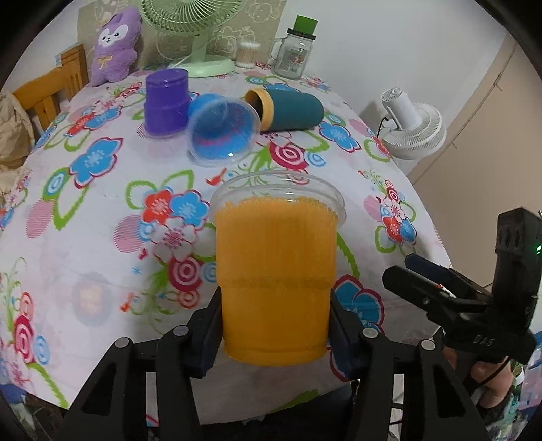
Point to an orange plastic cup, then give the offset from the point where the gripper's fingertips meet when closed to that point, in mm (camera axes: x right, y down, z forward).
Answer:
(276, 271), offset (2, -21, -50)

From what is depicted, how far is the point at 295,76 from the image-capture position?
1.354 feet

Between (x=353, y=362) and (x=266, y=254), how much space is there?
5.5cm

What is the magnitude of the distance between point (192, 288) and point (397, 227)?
25.0 cm

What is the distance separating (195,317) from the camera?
83mm

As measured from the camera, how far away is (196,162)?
20.8 cm

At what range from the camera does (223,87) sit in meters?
0.32

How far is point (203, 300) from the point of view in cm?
14.6

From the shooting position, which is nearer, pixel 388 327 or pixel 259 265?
pixel 259 265

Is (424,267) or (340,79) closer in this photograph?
(424,267)

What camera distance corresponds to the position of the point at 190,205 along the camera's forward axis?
0.18 m

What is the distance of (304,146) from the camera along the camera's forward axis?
10.53 inches

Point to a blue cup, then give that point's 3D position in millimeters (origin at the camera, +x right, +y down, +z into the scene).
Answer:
[222, 129], at (-63, -132, 227)

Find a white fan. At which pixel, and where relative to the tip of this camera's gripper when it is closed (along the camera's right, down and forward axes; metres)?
(416, 125), offset (0.511, -0.429, 0.399)

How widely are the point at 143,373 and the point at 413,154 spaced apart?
820 mm

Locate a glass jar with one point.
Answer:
[294, 51]

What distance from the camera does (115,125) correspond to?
8.38 inches

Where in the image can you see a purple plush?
(115,47)

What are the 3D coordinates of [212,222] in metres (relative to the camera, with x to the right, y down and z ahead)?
(-0.054, -0.013, 0.178)

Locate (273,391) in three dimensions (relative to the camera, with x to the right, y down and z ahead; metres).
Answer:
(0.001, 0.115, 0.124)

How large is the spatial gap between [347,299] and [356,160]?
21.5 centimetres

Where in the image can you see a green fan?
[200,37]

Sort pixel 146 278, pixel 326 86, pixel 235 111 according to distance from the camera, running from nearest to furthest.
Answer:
pixel 146 278, pixel 235 111, pixel 326 86
